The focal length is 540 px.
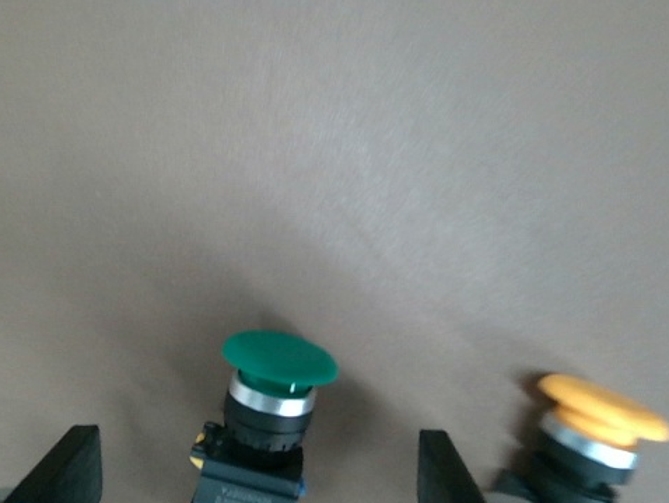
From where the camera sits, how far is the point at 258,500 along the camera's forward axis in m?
0.171

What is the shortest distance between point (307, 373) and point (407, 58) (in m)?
0.116

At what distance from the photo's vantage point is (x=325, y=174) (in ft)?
0.642

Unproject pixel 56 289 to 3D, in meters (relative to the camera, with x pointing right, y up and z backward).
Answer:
(-0.102, -0.014, -0.193)

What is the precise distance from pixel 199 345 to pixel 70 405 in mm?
53

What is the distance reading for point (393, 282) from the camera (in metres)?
0.198

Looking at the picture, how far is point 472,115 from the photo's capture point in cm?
19.7

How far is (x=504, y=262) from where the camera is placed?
0.200 metres

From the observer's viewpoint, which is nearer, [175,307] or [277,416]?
[277,416]

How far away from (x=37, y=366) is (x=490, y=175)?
18.0 centimetres

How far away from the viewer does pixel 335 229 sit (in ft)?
0.645

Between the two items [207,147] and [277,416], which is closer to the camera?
[277,416]

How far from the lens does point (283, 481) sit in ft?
0.568

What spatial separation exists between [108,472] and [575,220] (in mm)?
195

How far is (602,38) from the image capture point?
199 millimetres

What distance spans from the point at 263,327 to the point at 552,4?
15.6 centimetres

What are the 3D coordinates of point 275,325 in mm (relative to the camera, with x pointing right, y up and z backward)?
(-22, -27, -197)

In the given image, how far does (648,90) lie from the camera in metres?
0.200

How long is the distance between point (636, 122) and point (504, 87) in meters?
0.049

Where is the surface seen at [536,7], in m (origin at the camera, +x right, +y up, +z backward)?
(0.072, 0.088, -0.197)
